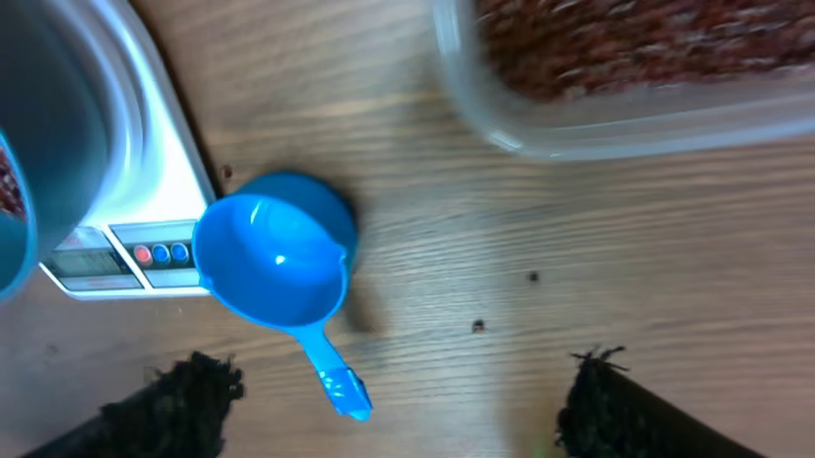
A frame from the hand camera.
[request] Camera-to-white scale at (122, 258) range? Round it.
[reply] Somewhere near 11in.
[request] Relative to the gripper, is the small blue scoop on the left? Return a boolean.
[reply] True
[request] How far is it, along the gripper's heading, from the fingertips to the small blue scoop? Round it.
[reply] The small blue scoop: 7in.
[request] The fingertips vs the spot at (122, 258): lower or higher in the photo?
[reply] In the photo, the fingertips appear lower than the spot at (122, 258).
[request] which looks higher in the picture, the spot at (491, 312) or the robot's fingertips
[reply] The spot at (491, 312) is higher in the picture.
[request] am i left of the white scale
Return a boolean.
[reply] False
